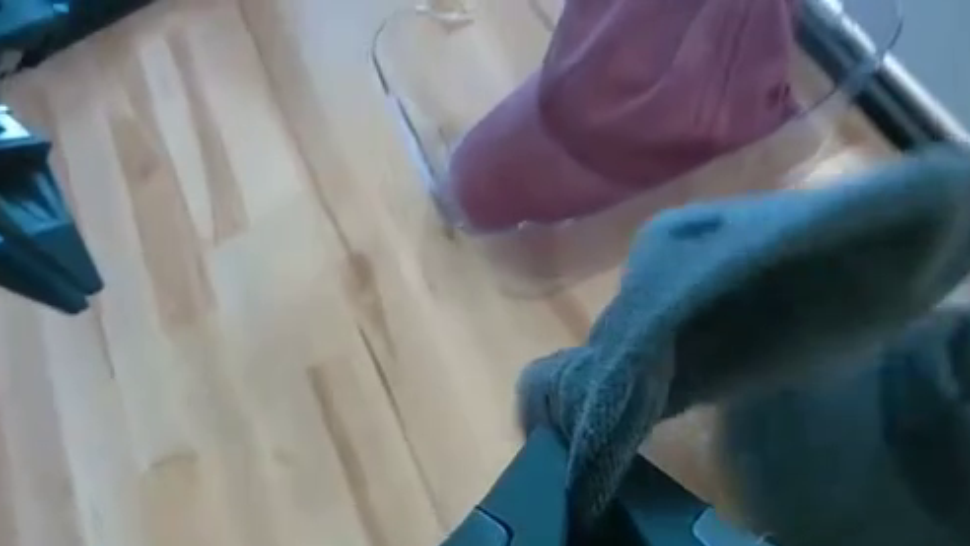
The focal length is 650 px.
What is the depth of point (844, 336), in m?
0.11
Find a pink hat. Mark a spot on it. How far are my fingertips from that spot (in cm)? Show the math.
Where the fingertips would meet: pixel (584, 462), depth ≈ 10.9 cm
Pink hat: pixel (655, 91), depth ≈ 33.6 cm
Ahead = object depth - fingertip depth = 33.6 - 10.9 = 22.7 cm
Right of the fingertips ≈ 5.9 cm
Down from the fingertips ≈ -15.5 cm
Distance = √(ahead² + right² + down²) = √(22.7² + 5.9² + (-15.5)²) = 28.1 cm
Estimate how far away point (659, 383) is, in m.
0.09
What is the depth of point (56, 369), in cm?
46.5
